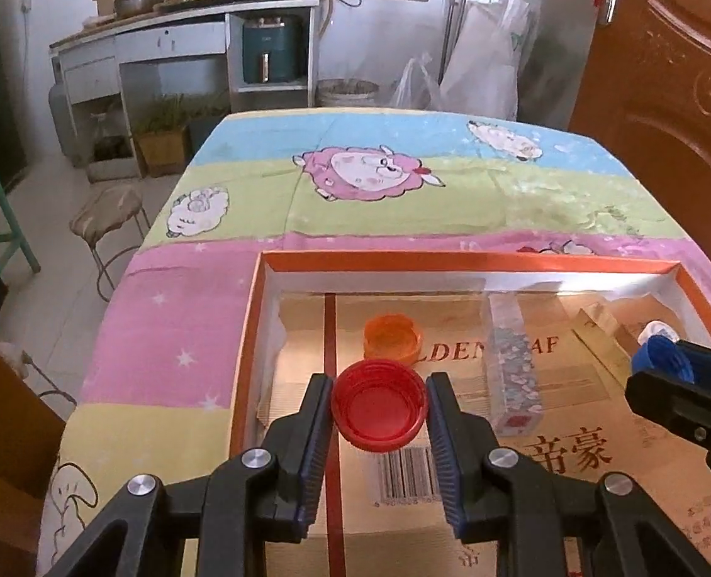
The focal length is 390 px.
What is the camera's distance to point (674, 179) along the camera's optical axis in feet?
1.752

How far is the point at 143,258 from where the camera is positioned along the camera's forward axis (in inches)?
9.77

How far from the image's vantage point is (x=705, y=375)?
0.109 m

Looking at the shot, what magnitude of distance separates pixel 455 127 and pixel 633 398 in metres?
0.397

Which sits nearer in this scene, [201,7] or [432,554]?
[432,554]

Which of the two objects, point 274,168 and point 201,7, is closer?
point 274,168

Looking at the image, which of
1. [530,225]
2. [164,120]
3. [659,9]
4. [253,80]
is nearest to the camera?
[530,225]

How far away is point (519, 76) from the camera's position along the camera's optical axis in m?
1.258

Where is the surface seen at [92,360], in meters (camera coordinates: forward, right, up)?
(0.185, -0.154, -0.042)

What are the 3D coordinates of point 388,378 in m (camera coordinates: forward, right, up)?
(0.123, 0.011, -0.029)

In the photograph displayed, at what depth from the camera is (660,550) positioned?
0.137 ft

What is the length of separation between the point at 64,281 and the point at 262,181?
4.210 feet

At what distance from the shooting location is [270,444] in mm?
89

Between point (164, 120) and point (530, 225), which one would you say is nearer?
point (530, 225)

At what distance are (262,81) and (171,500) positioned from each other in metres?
1.646

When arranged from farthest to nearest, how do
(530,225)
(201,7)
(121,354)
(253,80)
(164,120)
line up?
(164,120) > (253,80) > (201,7) > (530,225) > (121,354)

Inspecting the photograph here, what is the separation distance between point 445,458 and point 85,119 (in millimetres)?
2028

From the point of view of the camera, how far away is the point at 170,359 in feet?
0.624

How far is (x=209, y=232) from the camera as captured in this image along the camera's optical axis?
27.0 centimetres

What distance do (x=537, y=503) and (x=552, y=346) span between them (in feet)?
0.531

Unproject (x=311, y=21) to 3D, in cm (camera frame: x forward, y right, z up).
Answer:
(116.8, -17.8, 97.5)

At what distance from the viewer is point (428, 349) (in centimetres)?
20.0

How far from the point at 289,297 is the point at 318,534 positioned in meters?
0.132
